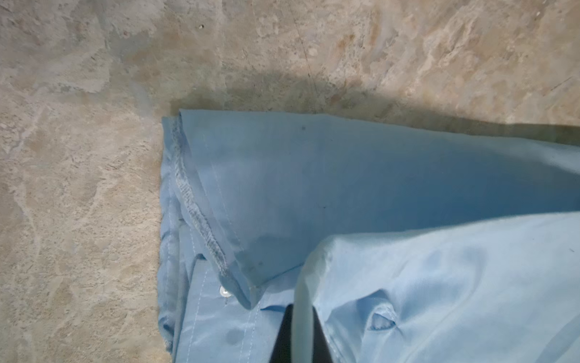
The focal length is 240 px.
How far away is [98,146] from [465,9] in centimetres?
25.7

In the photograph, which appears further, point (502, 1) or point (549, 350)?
point (549, 350)

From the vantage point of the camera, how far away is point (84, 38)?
0.480 feet

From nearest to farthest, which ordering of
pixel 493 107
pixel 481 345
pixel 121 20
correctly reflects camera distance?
pixel 121 20, pixel 493 107, pixel 481 345

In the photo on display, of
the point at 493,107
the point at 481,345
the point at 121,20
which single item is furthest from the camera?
the point at 481,345

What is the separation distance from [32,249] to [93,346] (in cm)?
8.8

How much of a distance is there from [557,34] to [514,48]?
0.106 feet

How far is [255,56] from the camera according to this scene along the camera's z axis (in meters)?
0.154

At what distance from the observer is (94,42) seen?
0.484ft

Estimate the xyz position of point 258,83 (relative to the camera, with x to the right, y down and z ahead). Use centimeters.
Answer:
(-2.1, -6.0, 15.9)

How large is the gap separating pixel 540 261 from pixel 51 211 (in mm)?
355

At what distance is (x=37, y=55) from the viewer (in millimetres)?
147

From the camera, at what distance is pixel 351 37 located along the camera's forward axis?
155 millimetres

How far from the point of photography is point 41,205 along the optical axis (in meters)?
0.172

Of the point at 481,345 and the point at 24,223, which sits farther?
the point at 481,345

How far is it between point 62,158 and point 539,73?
33.7 cm

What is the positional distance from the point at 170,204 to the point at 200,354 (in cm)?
9.9

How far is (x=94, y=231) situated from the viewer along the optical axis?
17.9cm

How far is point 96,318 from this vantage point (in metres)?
0.199

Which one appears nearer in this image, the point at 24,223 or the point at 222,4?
the point at 222,4

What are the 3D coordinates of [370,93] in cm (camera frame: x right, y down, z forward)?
(5.6, -5.7, 16.5)

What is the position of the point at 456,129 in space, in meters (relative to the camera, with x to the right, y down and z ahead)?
(0.124, -0.036, 0.176)

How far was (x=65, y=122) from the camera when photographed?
6.24 inches
